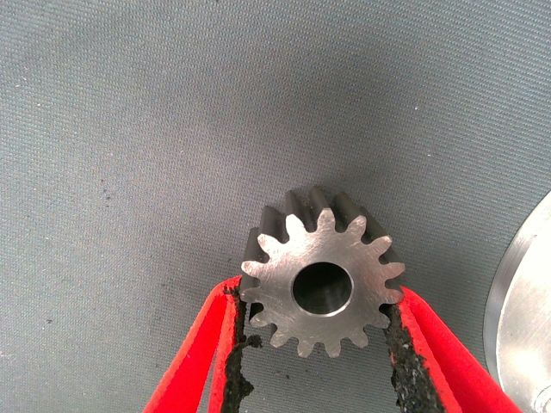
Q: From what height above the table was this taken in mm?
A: ~103 millimetres
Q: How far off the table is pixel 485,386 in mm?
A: ~53 millimetres
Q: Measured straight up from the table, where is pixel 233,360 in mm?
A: ~45 millimetres
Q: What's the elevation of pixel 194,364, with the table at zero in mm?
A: ~47 millimetres
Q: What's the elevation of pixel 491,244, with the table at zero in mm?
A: ~0 millimetres
